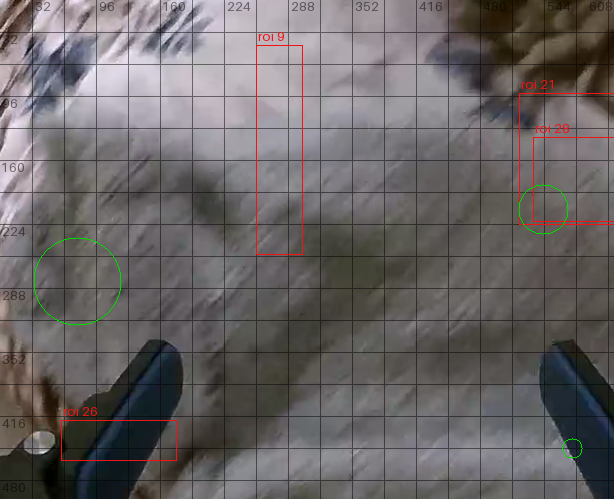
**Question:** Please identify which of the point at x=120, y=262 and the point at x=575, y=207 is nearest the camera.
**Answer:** The point at x=575, y=207.

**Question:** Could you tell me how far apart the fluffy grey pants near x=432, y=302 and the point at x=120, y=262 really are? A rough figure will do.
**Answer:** 15 cm.

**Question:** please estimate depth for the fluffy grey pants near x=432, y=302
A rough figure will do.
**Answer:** 20 cm.

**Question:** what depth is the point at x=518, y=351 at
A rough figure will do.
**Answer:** 18 cm.

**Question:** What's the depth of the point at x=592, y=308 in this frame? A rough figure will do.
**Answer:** 17 cm.

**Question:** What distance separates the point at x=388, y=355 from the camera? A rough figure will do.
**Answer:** 20 cm.

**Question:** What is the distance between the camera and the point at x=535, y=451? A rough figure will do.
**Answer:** 18 cm.

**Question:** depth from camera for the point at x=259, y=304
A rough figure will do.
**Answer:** 21 cm.

